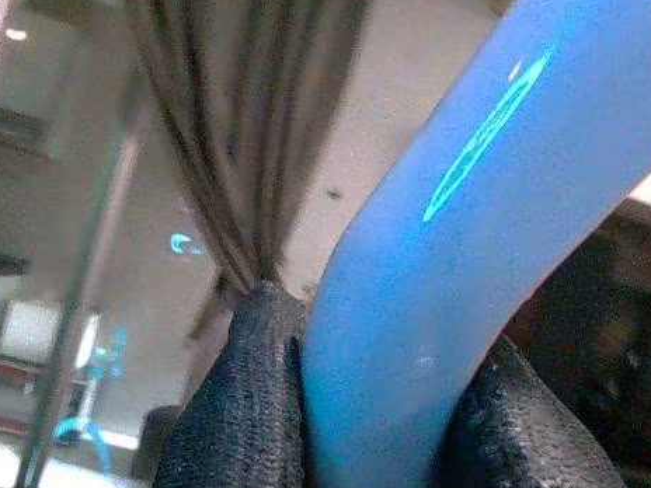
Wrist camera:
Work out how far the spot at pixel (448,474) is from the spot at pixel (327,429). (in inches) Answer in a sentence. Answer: I'd say 0.6 inches.
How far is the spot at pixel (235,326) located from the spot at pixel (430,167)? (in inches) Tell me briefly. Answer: Somewhere around 1.4 inches.
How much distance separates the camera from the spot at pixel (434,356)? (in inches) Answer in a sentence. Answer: It's 2.5 inches away.
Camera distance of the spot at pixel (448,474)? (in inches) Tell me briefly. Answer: Looks like 2.6 inches.
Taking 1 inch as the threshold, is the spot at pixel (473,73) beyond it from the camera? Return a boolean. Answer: true
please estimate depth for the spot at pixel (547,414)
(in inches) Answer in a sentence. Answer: It's 2.5 inches away.
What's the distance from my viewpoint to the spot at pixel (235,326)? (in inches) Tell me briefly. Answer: 3.1 inches.
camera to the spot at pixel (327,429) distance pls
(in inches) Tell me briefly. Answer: Roughly 2.6 inches from the viewpoint.
